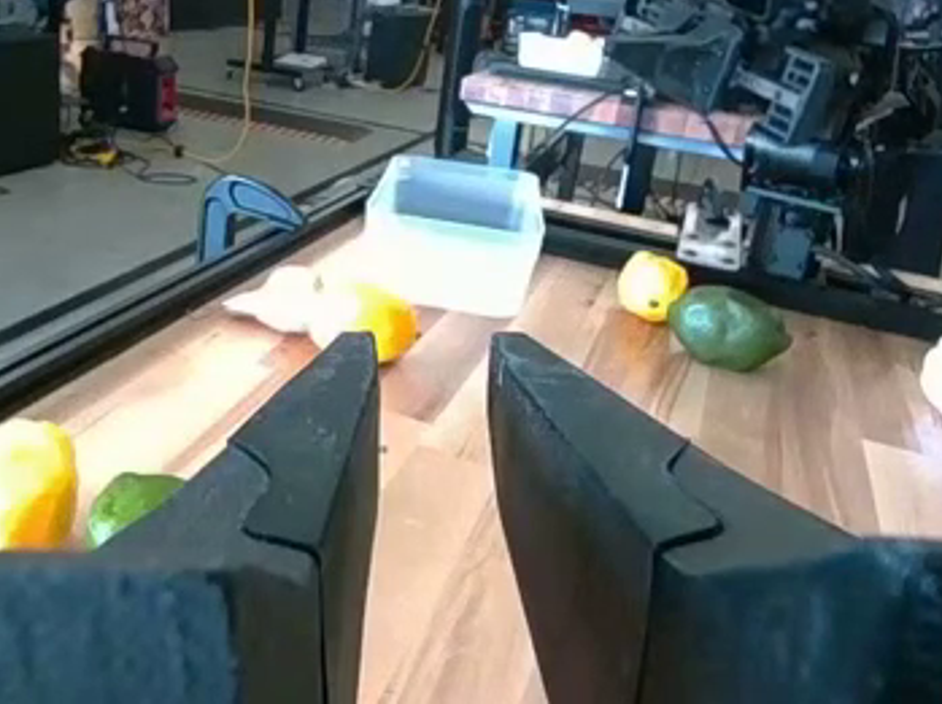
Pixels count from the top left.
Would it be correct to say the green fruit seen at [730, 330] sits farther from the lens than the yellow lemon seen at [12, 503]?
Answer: Yes
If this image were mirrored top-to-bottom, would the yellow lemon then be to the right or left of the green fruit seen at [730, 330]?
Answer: Left
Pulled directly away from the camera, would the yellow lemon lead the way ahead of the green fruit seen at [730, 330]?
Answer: No
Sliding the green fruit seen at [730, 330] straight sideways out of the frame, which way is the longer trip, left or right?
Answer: Left
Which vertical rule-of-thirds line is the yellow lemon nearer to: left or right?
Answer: Left
